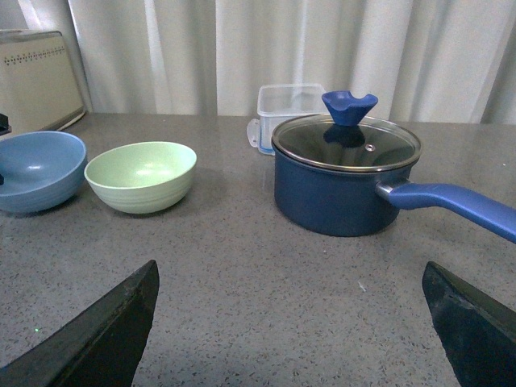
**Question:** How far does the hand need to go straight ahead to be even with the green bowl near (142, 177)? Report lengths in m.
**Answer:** 0.337

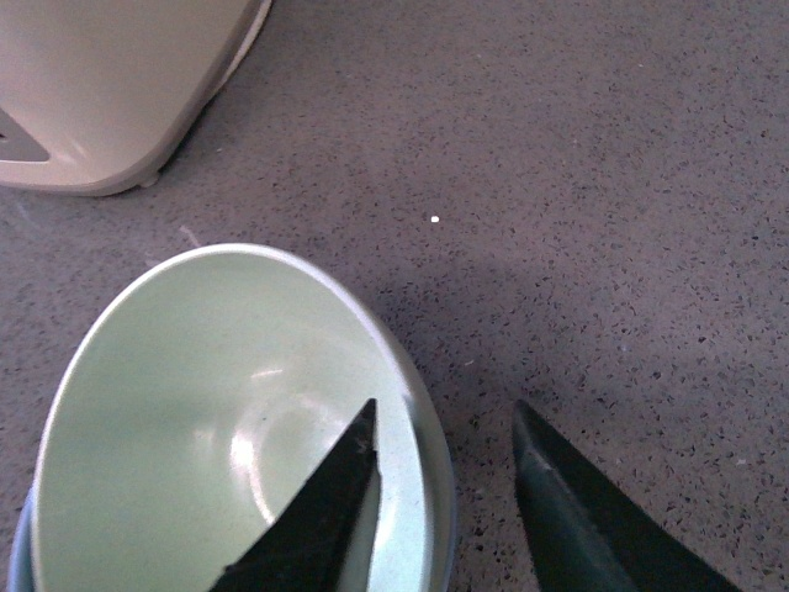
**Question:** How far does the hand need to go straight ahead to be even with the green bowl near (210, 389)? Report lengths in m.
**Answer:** 0.062

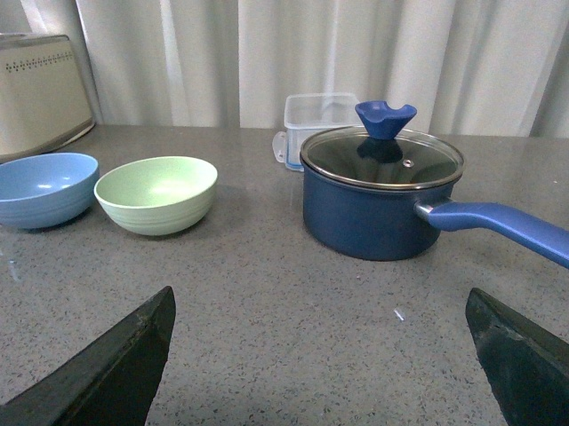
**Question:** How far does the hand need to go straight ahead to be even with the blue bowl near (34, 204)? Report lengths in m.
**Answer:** 0.254

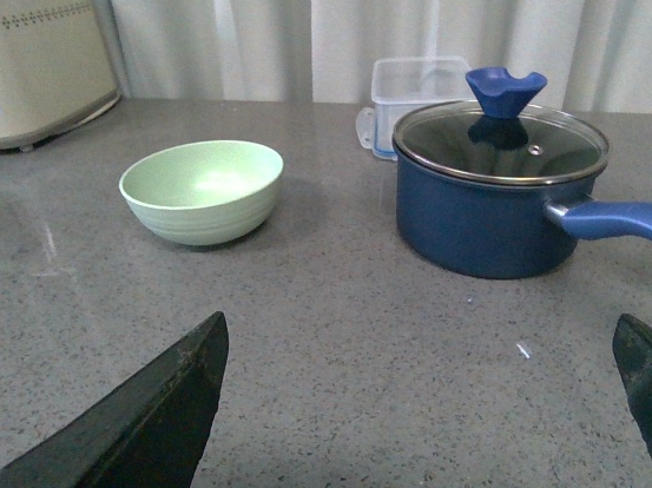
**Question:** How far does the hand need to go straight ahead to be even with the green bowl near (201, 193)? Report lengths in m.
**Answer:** 0.334

